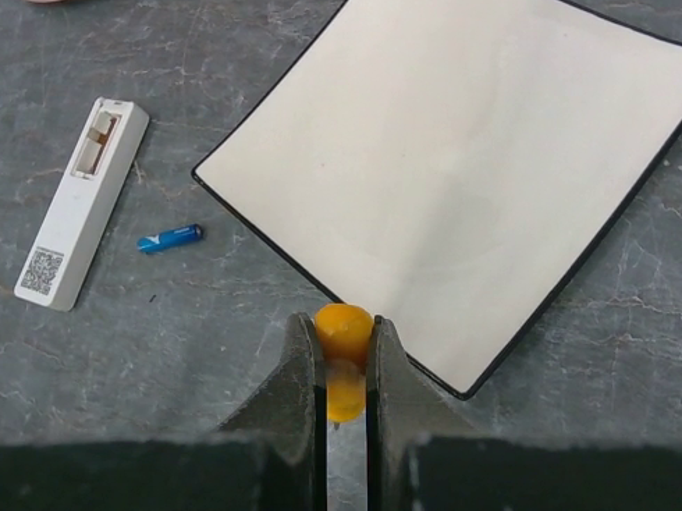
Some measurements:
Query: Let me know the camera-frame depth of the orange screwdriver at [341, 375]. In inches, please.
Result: 5.4 in.
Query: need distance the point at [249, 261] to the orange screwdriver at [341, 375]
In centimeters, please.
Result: 20.8 cm.
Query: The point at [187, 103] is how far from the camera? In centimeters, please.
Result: 38.9 cm.
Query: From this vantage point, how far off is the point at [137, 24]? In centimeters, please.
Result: 42.9 cm.
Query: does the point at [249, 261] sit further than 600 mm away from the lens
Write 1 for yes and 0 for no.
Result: 0
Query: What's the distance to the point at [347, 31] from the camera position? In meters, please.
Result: 0.347 m.
